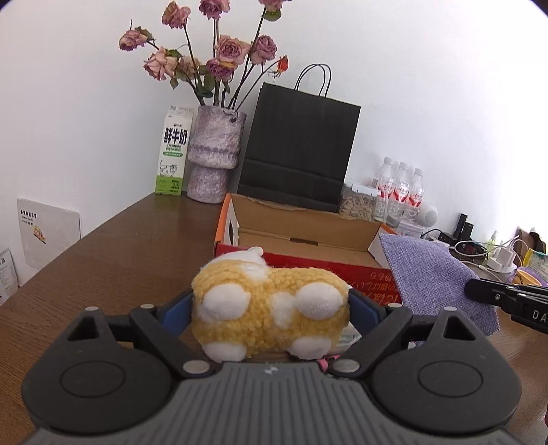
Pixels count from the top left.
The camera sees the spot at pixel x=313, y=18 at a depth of 55.9 cm.
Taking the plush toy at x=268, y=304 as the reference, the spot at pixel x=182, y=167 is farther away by 49.3 cm.
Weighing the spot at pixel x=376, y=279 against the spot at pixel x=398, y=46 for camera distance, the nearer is the spot at pixel x=376, y=279.
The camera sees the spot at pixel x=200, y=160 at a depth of 58.1 cm.
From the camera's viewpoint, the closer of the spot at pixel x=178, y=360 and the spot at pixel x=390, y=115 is the spot at pixel x=178, y=360.
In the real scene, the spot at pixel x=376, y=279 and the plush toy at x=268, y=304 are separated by 21.3 cm, point to point.
